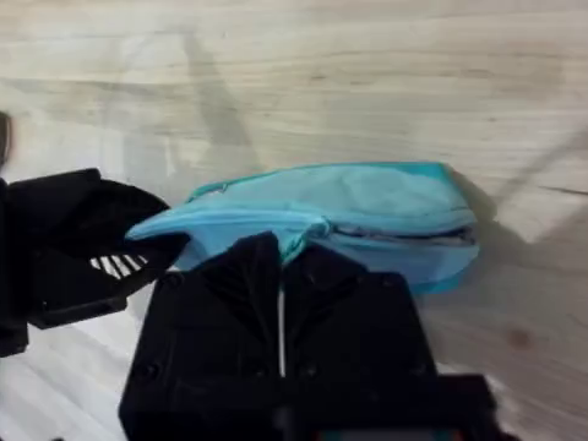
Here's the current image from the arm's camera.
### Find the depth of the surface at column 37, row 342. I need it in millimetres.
557

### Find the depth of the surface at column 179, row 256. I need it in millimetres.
302

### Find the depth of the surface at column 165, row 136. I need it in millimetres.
409

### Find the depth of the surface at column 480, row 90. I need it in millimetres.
260

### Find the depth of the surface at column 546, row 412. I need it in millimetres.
251

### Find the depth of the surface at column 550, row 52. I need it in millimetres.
241

